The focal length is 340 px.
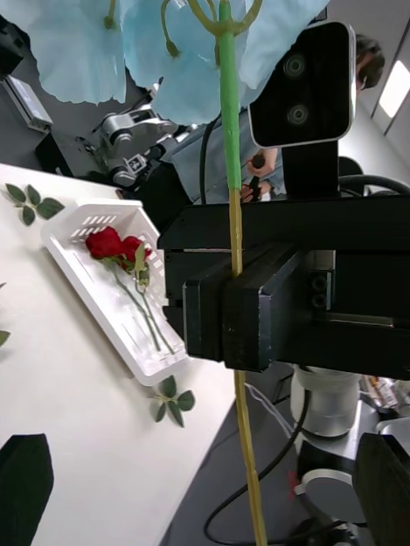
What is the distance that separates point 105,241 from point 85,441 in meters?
0.399

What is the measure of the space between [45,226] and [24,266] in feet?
0.282

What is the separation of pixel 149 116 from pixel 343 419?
2.126 m

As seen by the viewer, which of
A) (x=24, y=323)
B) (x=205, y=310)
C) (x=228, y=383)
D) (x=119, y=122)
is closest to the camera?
(x=205, y=310)

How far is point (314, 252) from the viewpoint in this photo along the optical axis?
0.143 metres

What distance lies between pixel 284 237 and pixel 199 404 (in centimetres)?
71.7

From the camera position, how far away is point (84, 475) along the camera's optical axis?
18.31 inches

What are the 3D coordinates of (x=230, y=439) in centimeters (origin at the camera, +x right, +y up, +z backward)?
(17.1, -113.2, -230.5)

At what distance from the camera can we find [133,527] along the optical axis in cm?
47.9

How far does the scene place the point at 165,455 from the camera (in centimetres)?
61.1

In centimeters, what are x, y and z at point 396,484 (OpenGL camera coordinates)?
(4.8, -5.3, -8.5)

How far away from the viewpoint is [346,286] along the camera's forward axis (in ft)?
0.456

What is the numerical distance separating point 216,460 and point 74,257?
1.824m

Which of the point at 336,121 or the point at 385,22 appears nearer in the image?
the point at 336,121

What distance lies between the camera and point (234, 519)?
1.886 metres

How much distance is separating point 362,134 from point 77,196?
529.5 centimetres

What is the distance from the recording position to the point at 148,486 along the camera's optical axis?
541 millimetres

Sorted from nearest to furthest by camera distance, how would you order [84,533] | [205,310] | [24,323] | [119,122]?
[205,310] → [84,533] → [24,323] → [119,122]

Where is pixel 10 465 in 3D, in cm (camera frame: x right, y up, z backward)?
(-4.8, -4.8, -8.4)

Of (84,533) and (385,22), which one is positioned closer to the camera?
(84,533)

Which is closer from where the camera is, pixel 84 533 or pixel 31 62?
pixel 84 533

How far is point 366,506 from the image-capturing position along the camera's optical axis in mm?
101

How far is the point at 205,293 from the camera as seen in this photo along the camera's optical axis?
101 mm
